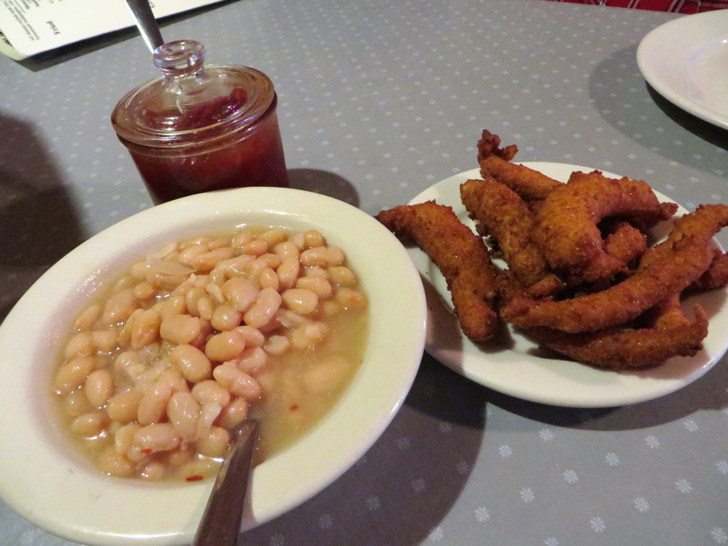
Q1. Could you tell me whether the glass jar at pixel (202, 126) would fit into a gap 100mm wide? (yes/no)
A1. Yes

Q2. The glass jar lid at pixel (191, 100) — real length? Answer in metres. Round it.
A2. My estimate is 0.08m.

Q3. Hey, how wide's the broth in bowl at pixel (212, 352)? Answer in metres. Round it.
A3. About 0.13m.

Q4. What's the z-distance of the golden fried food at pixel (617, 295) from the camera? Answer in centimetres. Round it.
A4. That's 23cm.

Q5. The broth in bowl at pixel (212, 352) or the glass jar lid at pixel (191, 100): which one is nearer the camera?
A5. the broth in bowl

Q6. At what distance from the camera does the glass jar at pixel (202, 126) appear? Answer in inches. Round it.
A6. Somewhere near 11in.

